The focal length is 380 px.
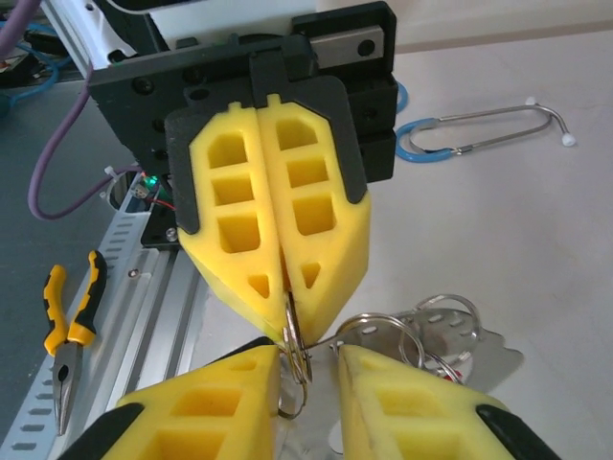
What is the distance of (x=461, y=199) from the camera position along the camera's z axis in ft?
1.180

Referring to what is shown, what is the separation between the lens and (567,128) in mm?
405

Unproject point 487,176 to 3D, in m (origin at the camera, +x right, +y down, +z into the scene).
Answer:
(0.182, -0.053, 0.375)

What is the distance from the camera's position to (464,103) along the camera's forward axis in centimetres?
45.9

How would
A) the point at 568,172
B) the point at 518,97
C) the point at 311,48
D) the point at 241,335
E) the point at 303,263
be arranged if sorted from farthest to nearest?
the point at 518,97 > the point at 568,172 > the point at 241,335 > the point at 311,48 > the point at 303,263

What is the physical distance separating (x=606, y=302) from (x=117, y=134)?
0.335 meters

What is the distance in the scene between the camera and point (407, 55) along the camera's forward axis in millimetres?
560

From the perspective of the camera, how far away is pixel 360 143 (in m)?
0.147

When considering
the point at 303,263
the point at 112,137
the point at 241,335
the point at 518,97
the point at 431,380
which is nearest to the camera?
the point at 431,380

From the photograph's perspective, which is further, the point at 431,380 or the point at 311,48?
the point at 311,48

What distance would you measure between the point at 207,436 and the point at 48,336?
0.307 m

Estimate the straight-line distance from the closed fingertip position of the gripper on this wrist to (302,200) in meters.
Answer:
0.041

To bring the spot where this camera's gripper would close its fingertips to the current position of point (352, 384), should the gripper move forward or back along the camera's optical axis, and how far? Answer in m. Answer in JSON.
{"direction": "back", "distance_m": 0.023}

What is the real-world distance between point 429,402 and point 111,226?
40.4 cm

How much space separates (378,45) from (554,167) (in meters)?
0.330

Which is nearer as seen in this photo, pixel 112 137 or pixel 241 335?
pixel 241 335

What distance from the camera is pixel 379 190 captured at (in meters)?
0.383

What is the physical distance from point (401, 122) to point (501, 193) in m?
0.151

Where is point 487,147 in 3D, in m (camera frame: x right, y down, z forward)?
(0.197, -0.089, 0.403)

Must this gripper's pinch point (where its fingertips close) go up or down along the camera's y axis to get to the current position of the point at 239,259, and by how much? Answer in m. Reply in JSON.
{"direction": "up", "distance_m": 0.026}

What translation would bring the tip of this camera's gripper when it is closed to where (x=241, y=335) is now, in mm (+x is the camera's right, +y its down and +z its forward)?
(-51, 50, 204)

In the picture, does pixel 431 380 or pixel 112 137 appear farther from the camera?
pixel 112 137

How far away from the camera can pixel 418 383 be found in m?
0.071

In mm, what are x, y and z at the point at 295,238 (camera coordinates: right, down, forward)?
(-2, 2, 94)

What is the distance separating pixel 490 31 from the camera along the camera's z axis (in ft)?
1.912

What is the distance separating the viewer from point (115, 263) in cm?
36.5

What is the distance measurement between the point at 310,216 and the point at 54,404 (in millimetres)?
274
